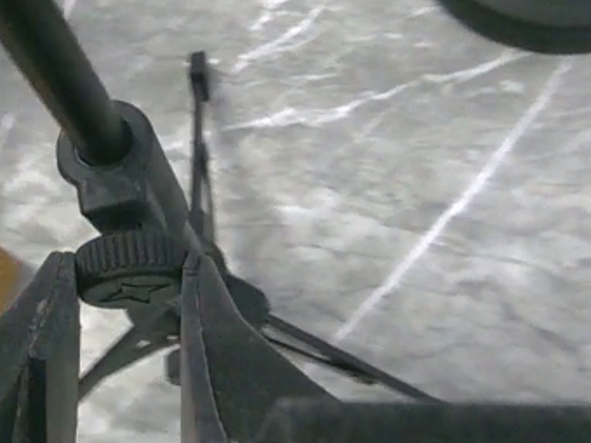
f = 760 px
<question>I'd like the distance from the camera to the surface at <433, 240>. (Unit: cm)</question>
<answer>approximately 29.3 cm</answer>
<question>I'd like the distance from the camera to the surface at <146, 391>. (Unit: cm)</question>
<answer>approximately 27.7 cm</answer>
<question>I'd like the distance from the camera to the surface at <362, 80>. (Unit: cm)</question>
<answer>approximately 31.8 cm</answer>
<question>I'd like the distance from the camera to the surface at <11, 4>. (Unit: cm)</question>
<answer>approximately 9.2 cm</answer>
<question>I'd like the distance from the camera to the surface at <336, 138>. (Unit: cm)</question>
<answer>approximately 31.0 cm</answer>
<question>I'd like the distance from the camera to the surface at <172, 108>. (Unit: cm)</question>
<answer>approximately 31.9 cm</answer>
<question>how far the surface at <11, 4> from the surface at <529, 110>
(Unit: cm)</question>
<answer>approximately 25.1 cm</answer>
